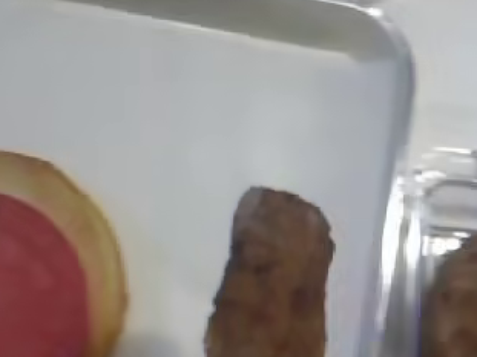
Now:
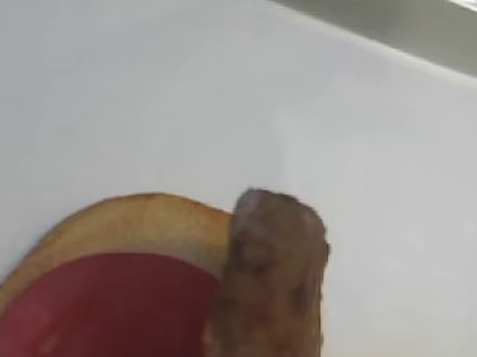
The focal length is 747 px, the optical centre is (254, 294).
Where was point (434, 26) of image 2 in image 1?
out of view
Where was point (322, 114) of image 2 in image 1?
[107, 68]
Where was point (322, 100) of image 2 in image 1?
[106, 58]
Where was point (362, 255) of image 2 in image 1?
[152, 170]
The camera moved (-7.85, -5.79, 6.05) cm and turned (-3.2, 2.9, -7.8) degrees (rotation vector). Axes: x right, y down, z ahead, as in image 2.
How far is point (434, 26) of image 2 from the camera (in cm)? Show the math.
Match in image 1: out of view, so can't triangulate
Depth: about 21.8 cm
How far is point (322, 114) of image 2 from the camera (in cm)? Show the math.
Match in image 1: (107, 68)
Lens distortion: small
With the camera's turn undone = (107, 68) rotated by (3.2, -2.9, 7.8) degrees = (100, -2)
Disparity in x = 100 - 322 = -222 px
Pixels from centre = 100 - 254 = -154 px
Depth = (focal length * move right - pixels from centre * move ahead) / disparity = (747 * (-7.85) - (-154) * 6.05) / (-222) = (-5863.95 - (-931.7)) / (-222) = -4932.25 / (-222) = 22.2 cm
